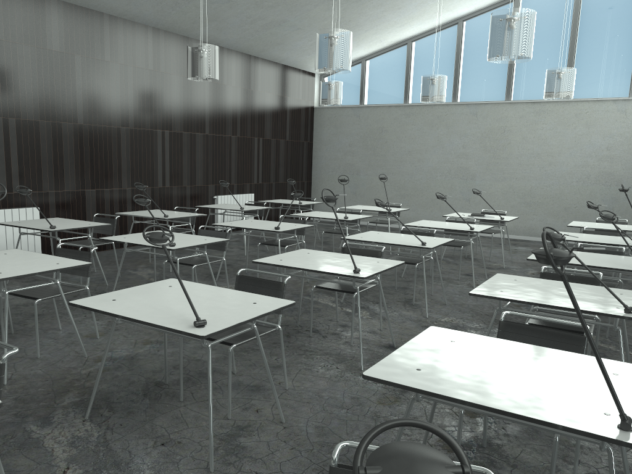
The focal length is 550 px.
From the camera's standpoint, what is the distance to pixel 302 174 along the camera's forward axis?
39.7 feet

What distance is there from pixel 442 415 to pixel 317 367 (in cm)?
95

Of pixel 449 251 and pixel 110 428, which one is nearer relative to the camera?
pixel 110 428

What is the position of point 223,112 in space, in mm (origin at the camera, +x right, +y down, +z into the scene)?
(-1632, -2200, 9682)

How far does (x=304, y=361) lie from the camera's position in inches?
149

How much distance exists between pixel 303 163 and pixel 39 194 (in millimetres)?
6202

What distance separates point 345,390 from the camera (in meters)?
3.34

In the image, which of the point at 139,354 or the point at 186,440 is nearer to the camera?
the point at 186,440

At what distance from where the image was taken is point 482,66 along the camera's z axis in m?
10.6

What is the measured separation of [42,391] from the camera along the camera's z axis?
3.20 m

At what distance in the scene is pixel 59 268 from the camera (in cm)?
348

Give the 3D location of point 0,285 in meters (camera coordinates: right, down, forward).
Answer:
(-1.90, 0.29, 3.30)

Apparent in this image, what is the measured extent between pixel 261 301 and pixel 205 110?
711 cm

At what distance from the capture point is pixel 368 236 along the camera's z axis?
211 inches

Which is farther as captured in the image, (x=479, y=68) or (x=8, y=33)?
(x=479, y=68)

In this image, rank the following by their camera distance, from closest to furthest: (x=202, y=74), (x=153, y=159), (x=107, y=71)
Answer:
1. (x=202, y=74)
2. (x=107, y=71)
3. (x=153, y=159)

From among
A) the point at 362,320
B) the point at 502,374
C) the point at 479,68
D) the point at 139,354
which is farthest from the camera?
the point at 479,68

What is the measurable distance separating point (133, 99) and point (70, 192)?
67.7 inches

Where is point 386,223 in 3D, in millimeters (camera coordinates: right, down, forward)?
(1124, -213, 8785)

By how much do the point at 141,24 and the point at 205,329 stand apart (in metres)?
6.99

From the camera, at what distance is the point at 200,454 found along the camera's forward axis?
2.60m

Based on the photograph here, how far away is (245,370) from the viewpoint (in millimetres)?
3601

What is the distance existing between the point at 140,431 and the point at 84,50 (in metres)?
6.05
